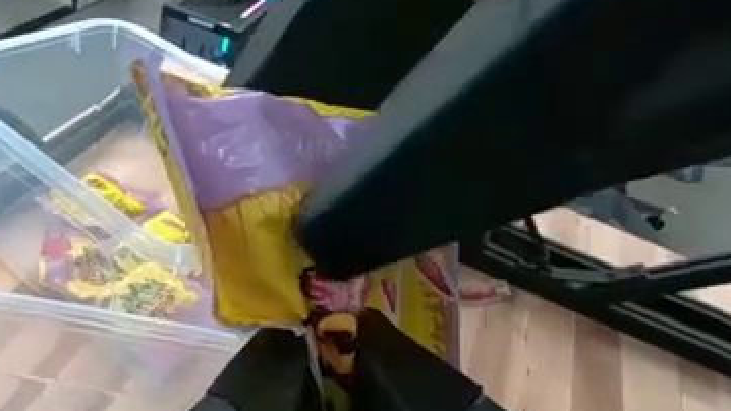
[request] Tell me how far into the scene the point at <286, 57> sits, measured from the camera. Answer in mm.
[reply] Approx. 114 millimetres
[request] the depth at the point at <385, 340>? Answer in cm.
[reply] Approx. 9.2 centimetres
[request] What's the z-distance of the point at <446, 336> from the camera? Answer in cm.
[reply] Approx. 11.6 centimetres
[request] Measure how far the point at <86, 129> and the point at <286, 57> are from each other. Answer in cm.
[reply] Approx. 56.5 centimetres
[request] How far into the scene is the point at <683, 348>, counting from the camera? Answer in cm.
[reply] Approx. 66.0 centimetres
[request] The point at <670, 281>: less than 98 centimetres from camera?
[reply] Yes
